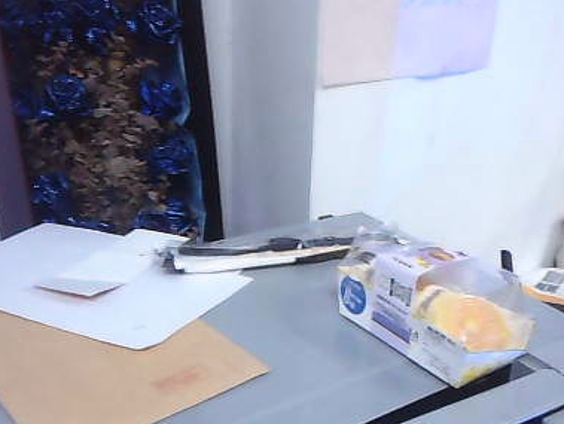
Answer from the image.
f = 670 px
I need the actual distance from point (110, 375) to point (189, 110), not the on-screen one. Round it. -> approximately 42 cm
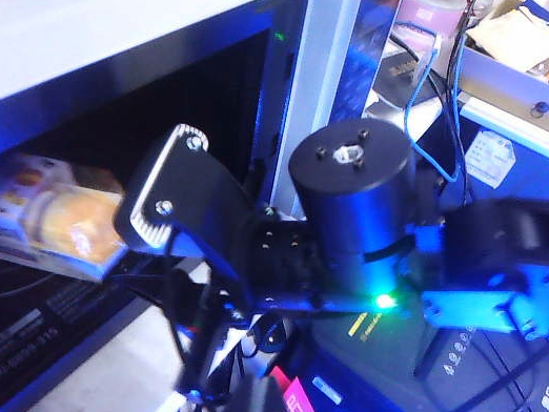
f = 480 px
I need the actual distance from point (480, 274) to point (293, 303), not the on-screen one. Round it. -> approximately 11 cm
